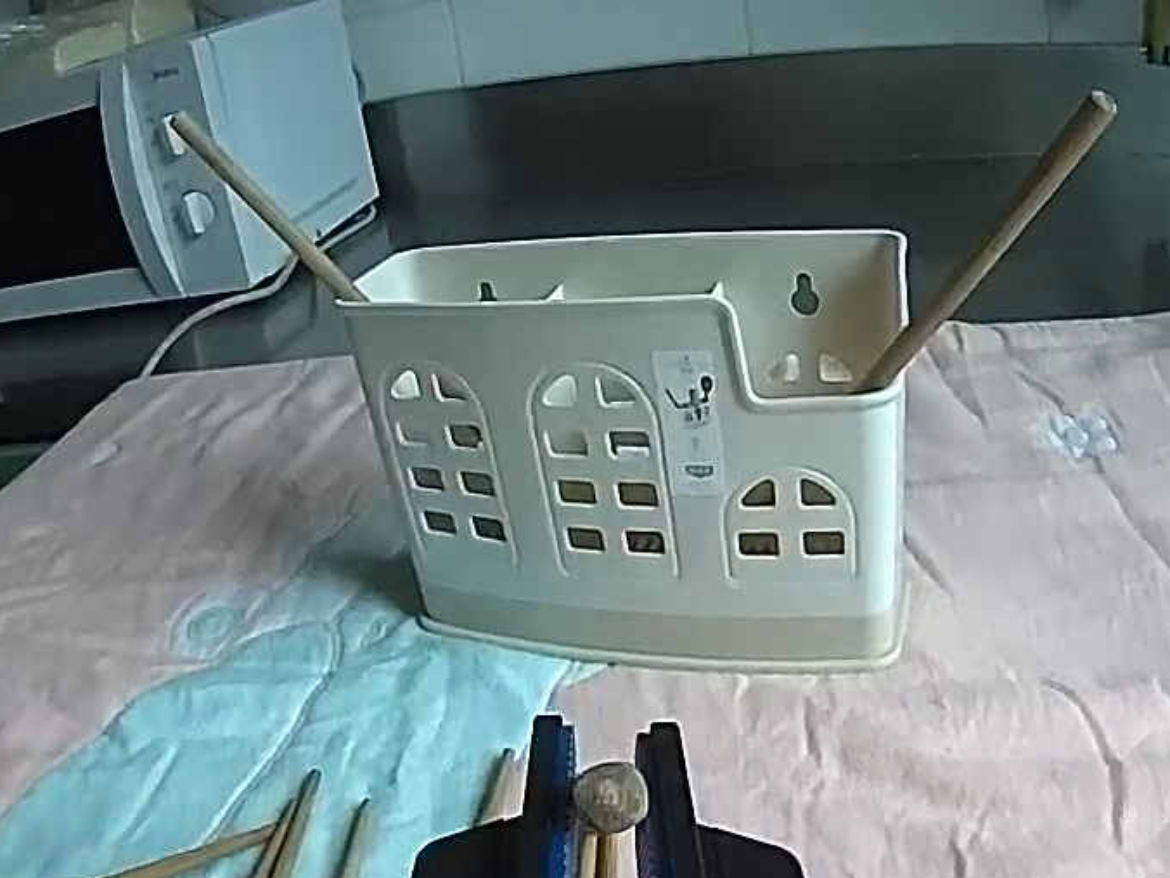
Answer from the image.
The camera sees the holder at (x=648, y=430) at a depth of 345 millimetres.
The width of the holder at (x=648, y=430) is 189 millimetres.
